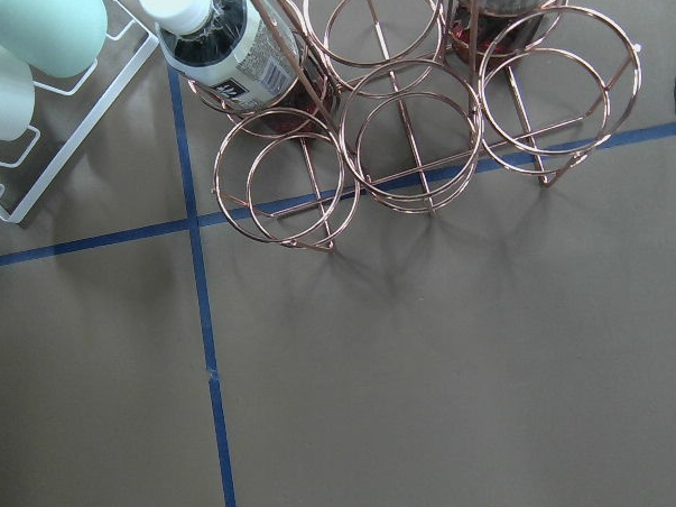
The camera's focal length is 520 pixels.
Input: Which one's nearer, the surface at (524, 40) or the surface at (135, 296)?
(A) the surface at (524, 40)
(B) the surface at (135, 296)
Output: (A) the surface at (524, 40)
Input: How much distance separates the camera from the surface at (359, 330)?
(A) 0.154 m
(B) 0.093 m
(C) 0.257 m
(D) 0.429 m
Output: (D) 0.429 m
Input: Looking at this photo, what's the depth of the surface at (192, 430)?
(A) 0.455 m
(B) 0.218 m
Output: (A) 0.455 m
